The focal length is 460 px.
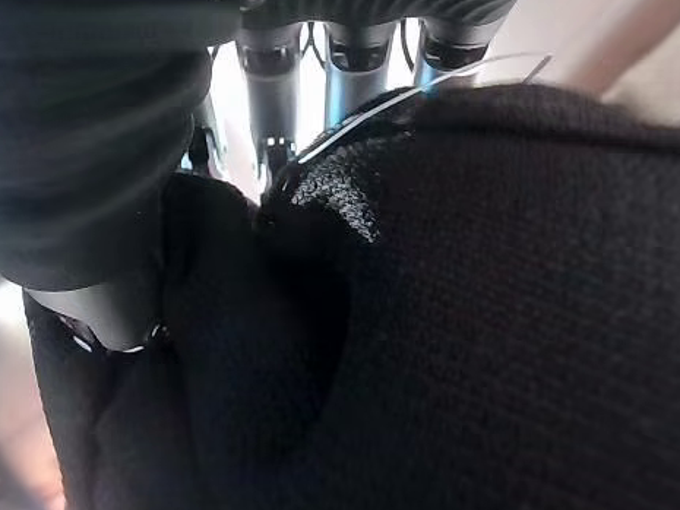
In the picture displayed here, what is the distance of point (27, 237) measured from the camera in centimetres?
5.7

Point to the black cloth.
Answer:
[512,354]

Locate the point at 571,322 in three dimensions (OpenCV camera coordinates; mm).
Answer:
(23, 7, 50)

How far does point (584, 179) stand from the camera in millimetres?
57

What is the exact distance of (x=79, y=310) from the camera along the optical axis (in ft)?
0.231

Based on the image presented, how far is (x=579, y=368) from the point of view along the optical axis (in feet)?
0.157

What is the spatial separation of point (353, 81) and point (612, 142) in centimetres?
8.6

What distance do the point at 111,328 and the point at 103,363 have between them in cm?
1.1

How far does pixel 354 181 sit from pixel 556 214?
0.025m

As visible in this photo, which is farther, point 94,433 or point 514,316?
point 94,433

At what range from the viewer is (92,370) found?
8.1cm

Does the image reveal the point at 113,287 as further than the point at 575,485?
Yes

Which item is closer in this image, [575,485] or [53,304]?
[575,485]

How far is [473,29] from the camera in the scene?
103 millimetres

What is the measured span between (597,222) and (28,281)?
0.243ft

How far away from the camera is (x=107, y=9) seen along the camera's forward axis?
44mm

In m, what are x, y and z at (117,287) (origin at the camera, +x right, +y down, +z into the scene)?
(-0.034, 0.005, 0.069)

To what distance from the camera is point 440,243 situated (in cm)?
5.7
